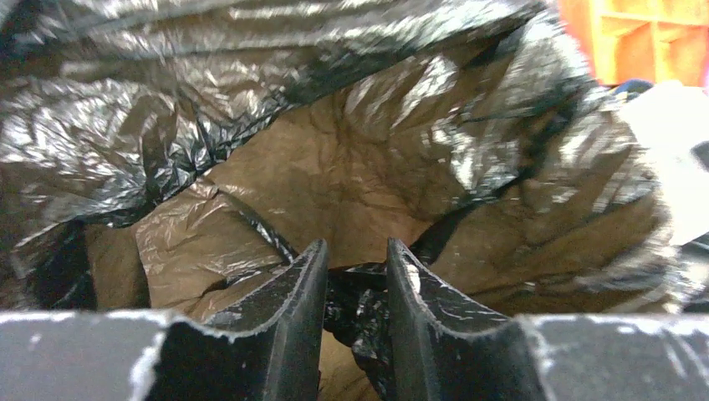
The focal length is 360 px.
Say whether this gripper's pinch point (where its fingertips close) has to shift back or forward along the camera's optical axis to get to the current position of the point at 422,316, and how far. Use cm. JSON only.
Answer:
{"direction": "back", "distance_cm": 7.6}

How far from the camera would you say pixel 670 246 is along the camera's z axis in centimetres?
11.2

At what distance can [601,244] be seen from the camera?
0.127m

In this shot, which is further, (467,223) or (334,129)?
(334,129)

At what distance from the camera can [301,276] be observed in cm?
10.0

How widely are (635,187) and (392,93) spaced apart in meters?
0.090

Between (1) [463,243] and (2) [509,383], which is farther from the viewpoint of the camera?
(1) [463,243]

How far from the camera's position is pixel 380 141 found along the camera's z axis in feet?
0.527

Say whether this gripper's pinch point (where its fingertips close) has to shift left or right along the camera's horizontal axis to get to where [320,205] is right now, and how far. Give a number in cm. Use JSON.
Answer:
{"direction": "left", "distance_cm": 2.1}

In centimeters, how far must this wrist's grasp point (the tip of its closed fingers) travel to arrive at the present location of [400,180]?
4.4

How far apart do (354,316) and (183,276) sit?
96 millimetres

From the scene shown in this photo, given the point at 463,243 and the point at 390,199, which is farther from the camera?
the point at 390,199

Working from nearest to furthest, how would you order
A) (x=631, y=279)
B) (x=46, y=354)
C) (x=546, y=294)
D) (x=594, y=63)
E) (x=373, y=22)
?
(x=46, y=354) < (x=373, y=22) < (x=631, y=279) < (x=546, y=294) < (x=594, y=63)

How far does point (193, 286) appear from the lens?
19.6 centimetres

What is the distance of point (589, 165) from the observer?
11.9 centimetres

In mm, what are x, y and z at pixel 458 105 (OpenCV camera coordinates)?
(37, -36, 134)

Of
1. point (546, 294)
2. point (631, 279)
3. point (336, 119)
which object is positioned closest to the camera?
point (631, 279)

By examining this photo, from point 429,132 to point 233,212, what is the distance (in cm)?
12.3

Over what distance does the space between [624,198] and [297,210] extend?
6.06 inches

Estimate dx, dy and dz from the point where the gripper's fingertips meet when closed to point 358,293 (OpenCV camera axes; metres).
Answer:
(0.001, 0.034, 0.058)

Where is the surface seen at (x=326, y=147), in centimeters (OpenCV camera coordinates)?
(-1.8, -2.9, 19.1)

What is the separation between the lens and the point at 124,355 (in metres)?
0.031

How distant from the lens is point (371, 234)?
205mm

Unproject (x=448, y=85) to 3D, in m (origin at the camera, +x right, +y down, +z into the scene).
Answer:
(0.033, -0.043, 0.134)

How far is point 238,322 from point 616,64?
0.573 m

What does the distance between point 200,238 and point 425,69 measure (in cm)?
14.8

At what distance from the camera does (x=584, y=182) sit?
12.3 centimetres
